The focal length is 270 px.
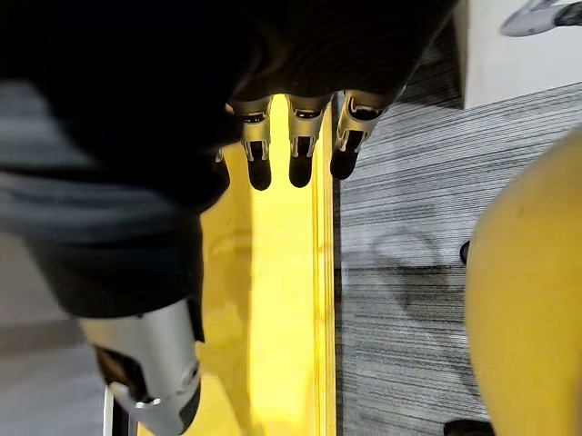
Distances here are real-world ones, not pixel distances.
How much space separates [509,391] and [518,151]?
524mm

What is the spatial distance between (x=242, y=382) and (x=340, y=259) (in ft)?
1.056

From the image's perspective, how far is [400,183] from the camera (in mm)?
579

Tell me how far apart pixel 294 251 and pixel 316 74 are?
1.442 feet

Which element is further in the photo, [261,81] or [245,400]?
[245,400]

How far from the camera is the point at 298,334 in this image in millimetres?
466

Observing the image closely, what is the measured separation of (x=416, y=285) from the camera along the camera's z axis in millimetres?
542

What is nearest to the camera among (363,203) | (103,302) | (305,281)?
(103,302)

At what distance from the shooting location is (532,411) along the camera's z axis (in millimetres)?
115

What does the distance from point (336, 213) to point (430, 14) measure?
600mm

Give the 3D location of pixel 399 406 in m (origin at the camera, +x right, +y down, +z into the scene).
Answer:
(0.228, 0.350, 0.530)

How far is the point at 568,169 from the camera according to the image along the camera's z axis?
11.9 cm

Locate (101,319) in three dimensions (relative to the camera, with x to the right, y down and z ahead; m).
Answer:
(-0.045, 0.023, 0.067)

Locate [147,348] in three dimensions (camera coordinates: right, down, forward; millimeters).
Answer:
(-37, 33, 75)

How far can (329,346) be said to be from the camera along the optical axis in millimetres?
473

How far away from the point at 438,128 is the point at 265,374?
1.915ft

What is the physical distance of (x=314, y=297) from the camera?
483 mm

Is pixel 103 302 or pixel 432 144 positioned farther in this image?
pixel 432 144

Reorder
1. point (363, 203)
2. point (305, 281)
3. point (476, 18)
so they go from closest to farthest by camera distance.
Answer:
point (476, 18)
point (305, 281)
point (363, 203)

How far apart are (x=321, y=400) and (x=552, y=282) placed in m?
0.425

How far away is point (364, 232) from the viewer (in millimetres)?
604

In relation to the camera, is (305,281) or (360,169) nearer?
(305,281)

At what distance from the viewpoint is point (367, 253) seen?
1.947ft
